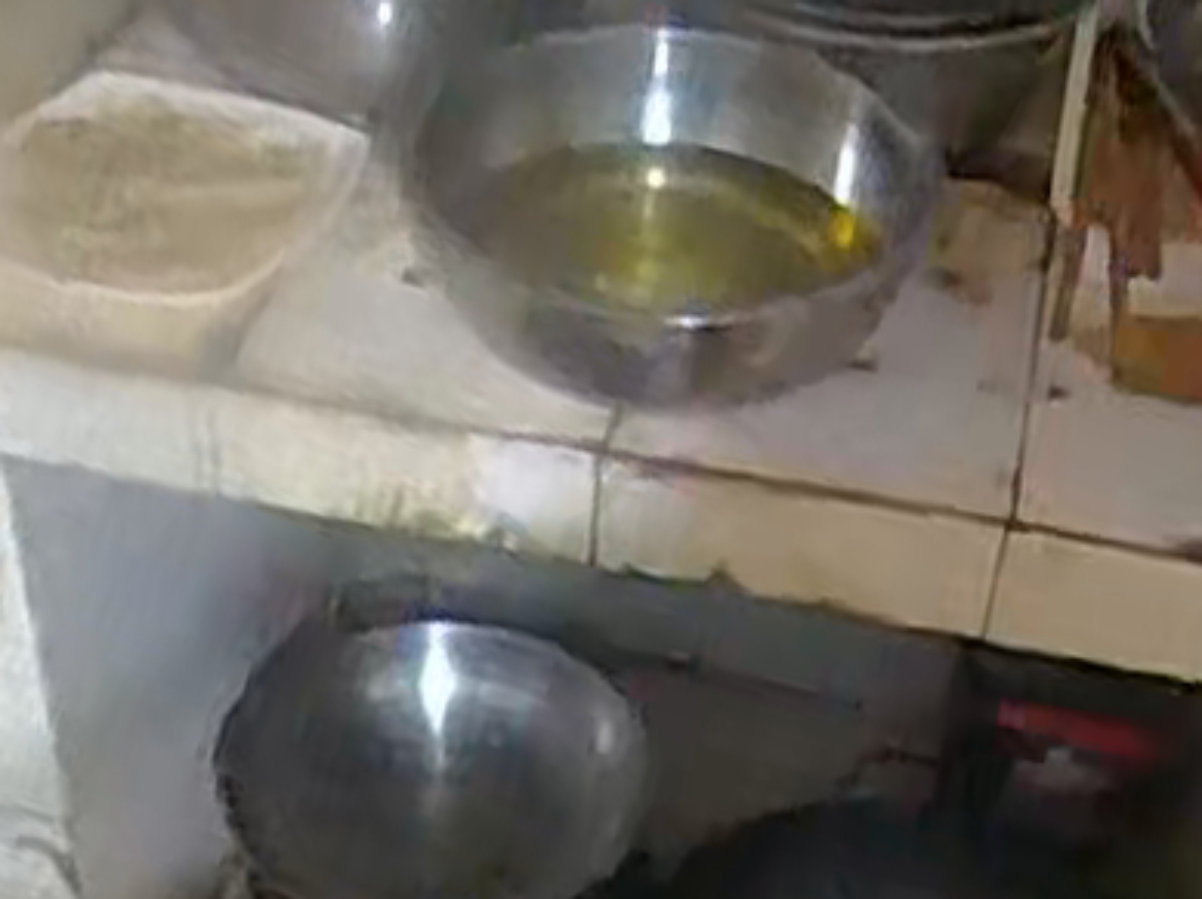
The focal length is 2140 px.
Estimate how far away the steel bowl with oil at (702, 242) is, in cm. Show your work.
Edges: (399, 181), (940, 181)
Actual span: about 27.6 cm
Span in pixels = 940 - 399 = 541 px
Distance = focal length * actual span / span in pixels = 2140 * 27.6 / 541 = 109.2 cm
